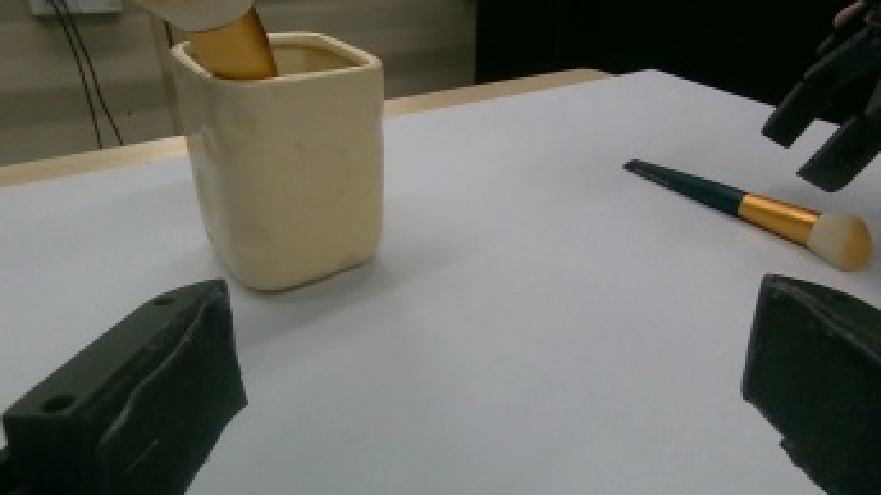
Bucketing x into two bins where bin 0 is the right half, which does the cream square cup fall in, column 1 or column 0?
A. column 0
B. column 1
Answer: B. column 1
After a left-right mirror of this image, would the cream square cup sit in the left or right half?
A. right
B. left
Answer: A. right
